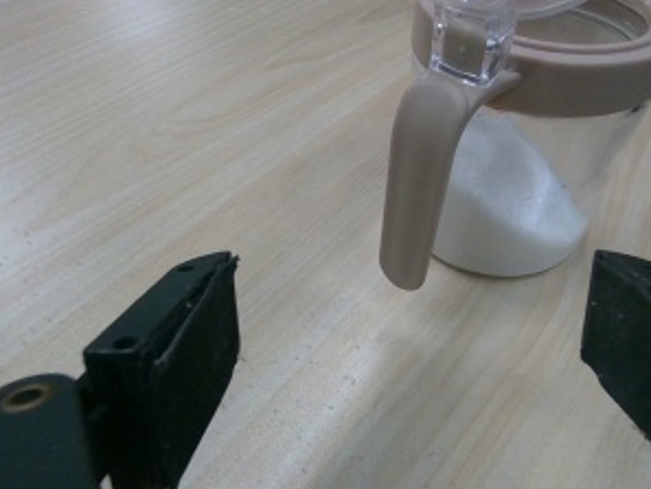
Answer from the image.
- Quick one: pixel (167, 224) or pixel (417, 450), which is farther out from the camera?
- Pixel (167, 224).
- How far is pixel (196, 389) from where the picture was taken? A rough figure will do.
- 80 millimetres.
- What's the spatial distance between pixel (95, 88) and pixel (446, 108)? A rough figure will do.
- 246 millimetres.
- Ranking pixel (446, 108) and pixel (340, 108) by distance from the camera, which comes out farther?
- Pixel (340, 108).
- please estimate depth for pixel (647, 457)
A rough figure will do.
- 137 millimetres.
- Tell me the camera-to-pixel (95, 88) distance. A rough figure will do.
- 290 millimetres.
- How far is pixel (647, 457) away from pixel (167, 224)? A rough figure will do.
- 199 millimetres.
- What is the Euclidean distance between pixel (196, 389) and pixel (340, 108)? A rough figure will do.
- 215 millimetres.
